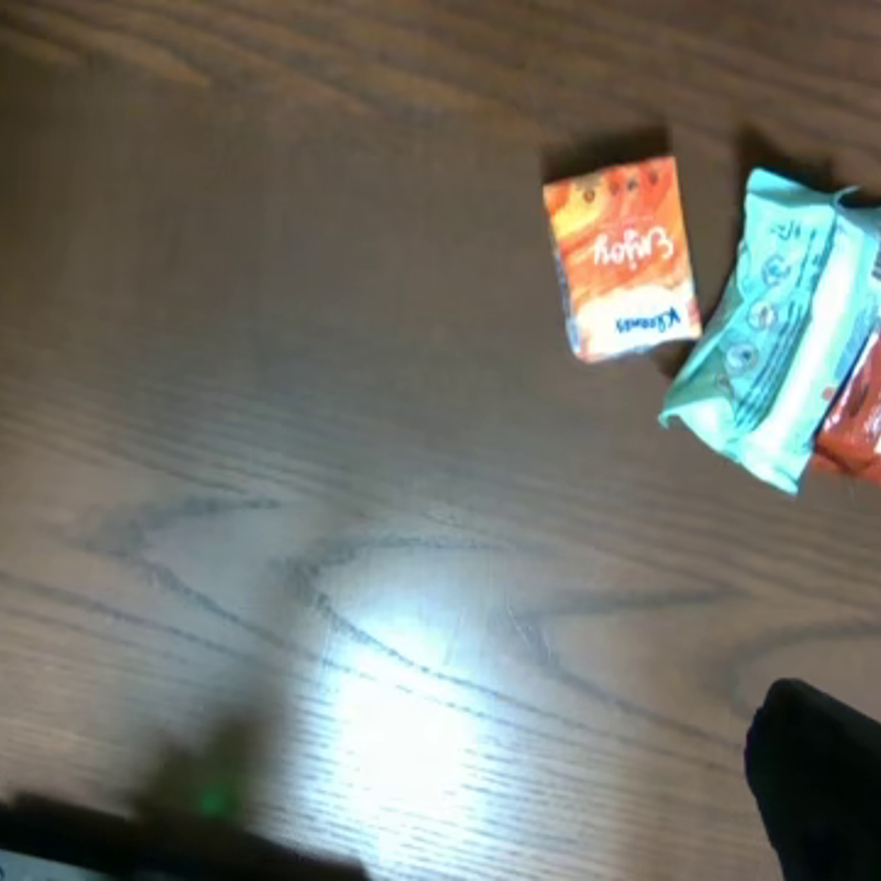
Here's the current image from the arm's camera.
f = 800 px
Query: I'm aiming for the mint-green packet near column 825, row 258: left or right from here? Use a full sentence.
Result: Aligning the TCP with the mint-green packet near column 825, row 258 requires a shift to the right.
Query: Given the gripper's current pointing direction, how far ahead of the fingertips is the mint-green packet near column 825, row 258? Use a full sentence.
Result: The gripper's remaining advance to be level with the mint-green packet near column 825, row 258 is 232 mm.
